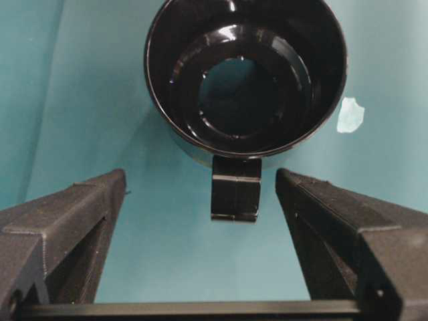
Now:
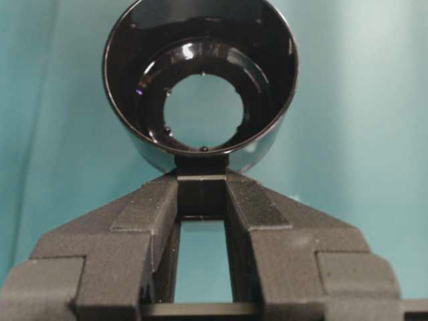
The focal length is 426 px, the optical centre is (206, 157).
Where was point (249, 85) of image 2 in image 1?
moved
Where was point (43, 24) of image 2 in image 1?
out of view
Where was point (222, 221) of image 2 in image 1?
moved
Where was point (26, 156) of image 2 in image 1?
[56, 24]
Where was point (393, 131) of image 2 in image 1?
out of view
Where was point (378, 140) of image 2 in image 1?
out of view
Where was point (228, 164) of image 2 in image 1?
moved
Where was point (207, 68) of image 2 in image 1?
moved
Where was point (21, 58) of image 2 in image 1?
out of view
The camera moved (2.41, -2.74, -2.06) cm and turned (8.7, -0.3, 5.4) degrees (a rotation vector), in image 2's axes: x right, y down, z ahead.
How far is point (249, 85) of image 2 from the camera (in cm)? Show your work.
In image 1: it moved, so can't triangulate
Estimated depth ≈ 19.0 cm
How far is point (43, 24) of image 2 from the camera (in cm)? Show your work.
In image 1: out of view, so can't triangulate
Estimated depth ≈ 28.1 cm
